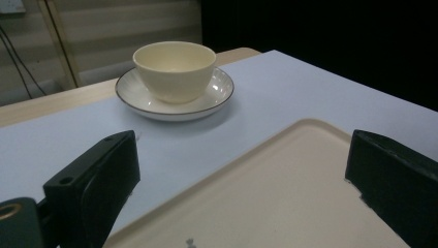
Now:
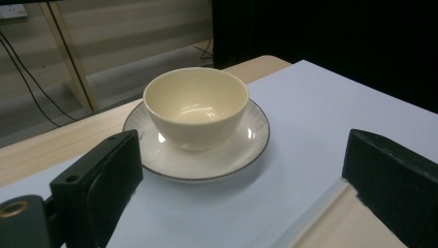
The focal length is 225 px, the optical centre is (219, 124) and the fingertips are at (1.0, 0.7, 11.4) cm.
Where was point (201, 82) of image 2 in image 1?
[181, 52]
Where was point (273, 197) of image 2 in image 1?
[233, 135]
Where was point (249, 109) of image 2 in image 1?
[219, 76]
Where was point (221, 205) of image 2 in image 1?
[192, 137]
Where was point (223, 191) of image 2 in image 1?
[195, 129]
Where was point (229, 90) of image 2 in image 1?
[202, 56]
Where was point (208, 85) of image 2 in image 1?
[186, 55]
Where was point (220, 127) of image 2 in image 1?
[192, 78]
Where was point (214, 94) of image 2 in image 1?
[190, 60]
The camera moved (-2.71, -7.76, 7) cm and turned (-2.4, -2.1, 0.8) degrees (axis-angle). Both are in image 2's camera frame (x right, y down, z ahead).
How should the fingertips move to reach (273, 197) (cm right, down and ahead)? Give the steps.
Match in image 1: (233, 135)
Lens distortion: small
With the camera's turn undone = (233, 135) rotated by (2.4, 2.1, -0.8) degrees = (241, 125)
Disparity in y = 125 − 197 = -72 px
Pixels from centre = 125 − 124 = 1 px
Depth = (focal length × move down − pixels from centre × move ahead) / disparity = (225 × (-7.76) − 1 × 7) / (-72) = (-1746 − 7) / (-72) = -1753 / (-72) = 24.3 cm
Right of the camera = (x − centre x) × depth / focal length = (273 − 219) × 24.3 / 225 = 5.8 cm
Down from the camera = (y − centre y) × depth / focal length = (197 − 124) × 24.3 / 225 = 7.9 cm
From the fingertips = (right, down, depth) − fingertips = (5.8, 7.9, 24.3) − (1.0, 0.7, 11.4) = (4.8, 7.2, 12.9) cm
Would closing now pinch that exact spot? no
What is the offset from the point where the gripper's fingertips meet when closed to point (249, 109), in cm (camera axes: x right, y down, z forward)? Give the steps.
Match in image 1: (219, 76)
Lens distortion: small
With the camera's turn undone = (219, 76) rotated by (2.4, 2.1, -0.8) degrees = (227, 66)
Disparity in y = 66 − 109 = -43 px
Pixels from centre = 66 − 124 = -58 px
Depth = (focal length × move down − pixels from centre × move ahead) / disparity = (225 × (-7.76) − (-58) × 7) / (-43) = (-1746 − (-406)) / (-43) = -1340 / (-43) = 31.2 cm
Right of the camera = (x − centre x) × depth / focal length = (249 − 219) × 31.2 / 225 = 4.2 cm
Down from the camera = (y − centre y) × depth / focal length = (109 − 124) × 31.2 / 225 = -2.1 cm
From the fingertips = (right, down, depth) − fingertips = (4.2, -2.1, 31.2) − (1.0, 0.7, 11.4) = (3.2, -2.8, 19.8) cm
Would closing now pinch that exact spot? no
